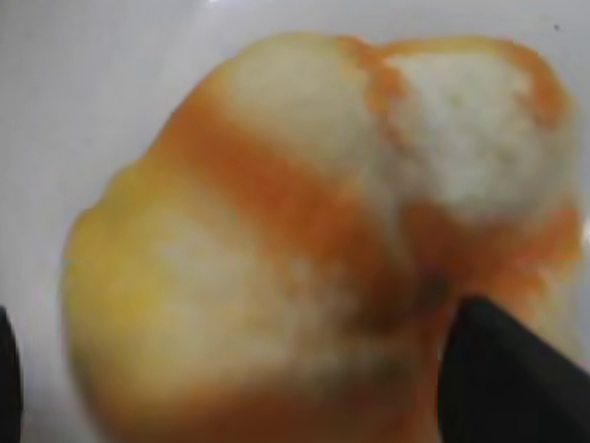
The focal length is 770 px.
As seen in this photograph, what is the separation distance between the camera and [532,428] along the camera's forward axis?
0.09 m

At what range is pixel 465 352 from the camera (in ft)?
0.37

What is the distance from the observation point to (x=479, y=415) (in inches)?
4.26

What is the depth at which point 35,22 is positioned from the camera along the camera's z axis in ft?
0.56

